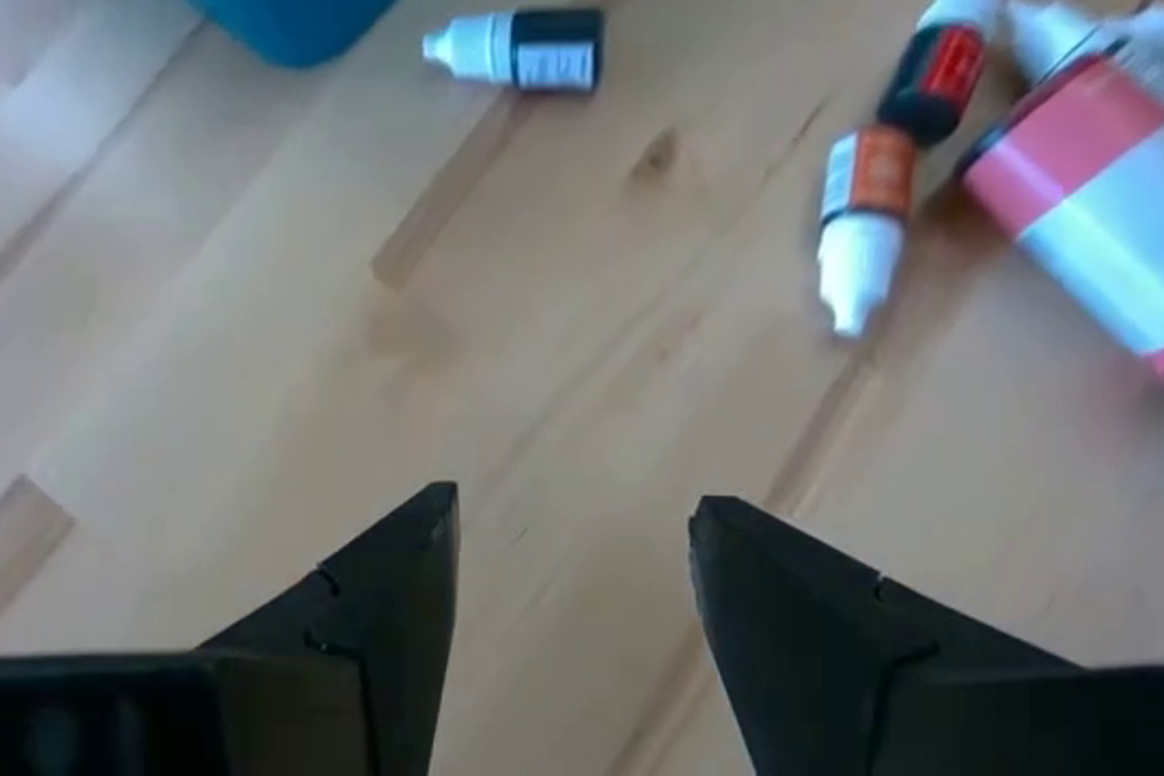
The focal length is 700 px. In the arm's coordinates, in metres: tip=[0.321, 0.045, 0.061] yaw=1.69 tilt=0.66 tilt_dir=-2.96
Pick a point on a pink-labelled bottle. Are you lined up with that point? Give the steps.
Pink-labelled bottle: at (1083, 171)
Where the gripper would land if it went straight down: (573, 550)
Error right in the picture ≈ 0.106 m
Error up in the picture ≈ 0.072 m
Picture right, in the arm's axes = (cos(yaw), sin(yaw)) = (cos(1.69), sin(1.69)) = (-0.119, 0.993)
Picture up, in the arm's axes = (-sin(yaw), cos(yaw)) = (-0.993, -0.119)
Move = error right · picture right + error up · picture up = 0.106 · (-0.119, 0.993) + 0.072 · (-0.993, -0.119) = (-0.084, 0.097) m
Target = tip + move = (0.321, 0.045) + (-0.084, 0.097) = (0.237, 0.142) m
Length of the move = √((-0.084)² + 0.097²) = 0.128 m
Lined up (within 0.02 m)? 0.128 ≥ 0.02, so no
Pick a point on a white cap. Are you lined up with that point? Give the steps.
White cap: at (863, 236)
Where the gripper would land if it went straight down: (573, 550)
Error right in the picture ≈ 0.068 m
Error up in the picture ≈ 0.067 m
Picture right, in the arm's axes = (cos(yaw), sin(yaw)) = (cos(1.69), sin(1.69)) = (-0.119, 0.993)
Picture up, in the arm's axes = (-sin(yaw), cos(yaw)) = (-0.993, -0.119)
Move = error right · picture right + error up · picture up = 0.068 · (-0.119, 0.993) + 0.067 · (-0.993, -0.119) = (-0.075, 0.060) m
Target = tip + move = (0.321, 0.045) + (-0.075, 0.060) = (0.246, 0.105) m
Length of the move = √((-0.075)² + 0.060²) = 0.096 m
Lined up (within 0.02 m)? 0.096 ≥ 0.02, so no
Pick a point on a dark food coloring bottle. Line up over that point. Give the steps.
Dark food coloring bottle: at (533, 50)
Where the gripper would land if it went straight down: (573, 550)
Error right in the picture ≈ -0.007 m
Error up in the picture ≈ 0.123 m
Picture right, in the arm's axes = (cos(yaw), sin(yaw)) = (cos(1.69), sin(1.69)) = (-0.119, 0.993)
Picture up, in the arm's axes = (-sin(yaw), cos(yaw)) = (-0.993, -0.119)
Move = error right · picture right + error up · picture up = -0.007 · (-0.119, 0.993) + 0.123 · (-0.993, -0.119) = (-0.121, -0.022) m
Target = tip + move = (0.321, 0.045) + (-0.121, -0.022) = (0.200, 0.023) m
Length of the move = √((-0.121)² + (-0.022)²) = 0.123 m
Lined up before moving (within 0.02 m)? 0.123 ≥ 0.02, so no
